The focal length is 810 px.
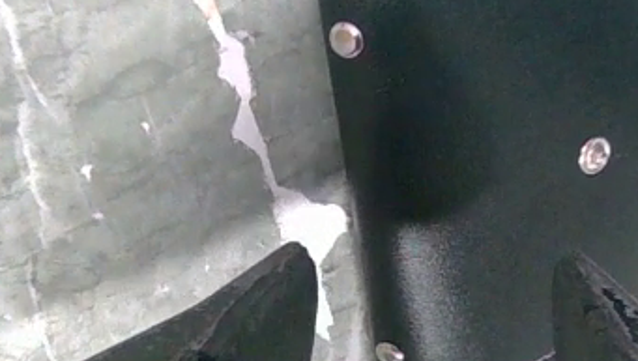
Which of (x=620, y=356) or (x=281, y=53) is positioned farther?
(x=281, y=53)

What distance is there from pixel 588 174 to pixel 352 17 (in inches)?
2.72

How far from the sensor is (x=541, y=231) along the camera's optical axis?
0.179 m

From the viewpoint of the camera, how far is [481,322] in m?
0.180

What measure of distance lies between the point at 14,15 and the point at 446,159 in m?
0.082

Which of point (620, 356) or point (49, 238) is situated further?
point (49, 238)

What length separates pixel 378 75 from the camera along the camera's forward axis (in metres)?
0.154

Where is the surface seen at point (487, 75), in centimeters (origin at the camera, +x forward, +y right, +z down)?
(15.9, 3.4, -2.1)

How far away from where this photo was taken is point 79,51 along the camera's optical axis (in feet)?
0.501

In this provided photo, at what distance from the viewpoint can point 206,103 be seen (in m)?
0.164

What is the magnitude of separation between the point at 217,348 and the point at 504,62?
90mm

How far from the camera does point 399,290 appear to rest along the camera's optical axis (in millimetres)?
175

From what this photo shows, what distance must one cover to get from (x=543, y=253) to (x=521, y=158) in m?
0.026

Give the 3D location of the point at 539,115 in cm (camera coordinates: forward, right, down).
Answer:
(16.7, 4.7, -1.4)

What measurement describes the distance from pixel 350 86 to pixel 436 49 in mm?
18

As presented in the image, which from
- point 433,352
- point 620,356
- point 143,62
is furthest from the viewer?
point 433,352

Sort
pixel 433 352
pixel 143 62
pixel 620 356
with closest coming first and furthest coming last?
pixel 620 356
pixel 143 62
pixel 433 352

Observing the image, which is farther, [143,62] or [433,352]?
[433,352]

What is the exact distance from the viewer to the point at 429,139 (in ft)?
0.526

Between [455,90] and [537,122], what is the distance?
0.073 feet

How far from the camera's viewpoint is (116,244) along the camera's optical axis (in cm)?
16.7

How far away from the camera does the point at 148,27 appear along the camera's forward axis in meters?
0.155

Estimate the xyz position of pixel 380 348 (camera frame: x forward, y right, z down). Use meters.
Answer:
(0.183, 0.015, 0.038)
